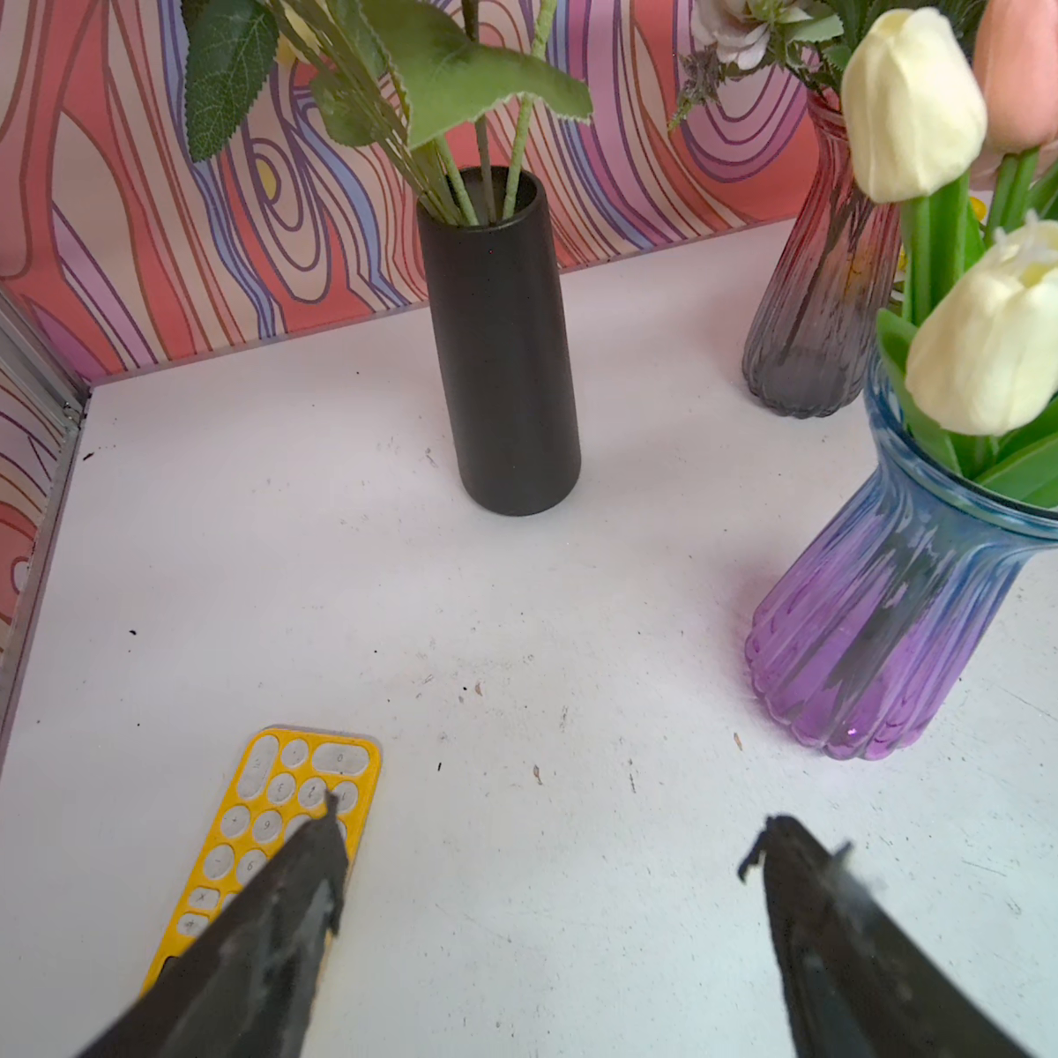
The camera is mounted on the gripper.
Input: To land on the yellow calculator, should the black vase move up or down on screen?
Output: down
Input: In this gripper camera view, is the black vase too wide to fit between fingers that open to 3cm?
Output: yes
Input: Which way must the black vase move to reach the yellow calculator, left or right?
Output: left
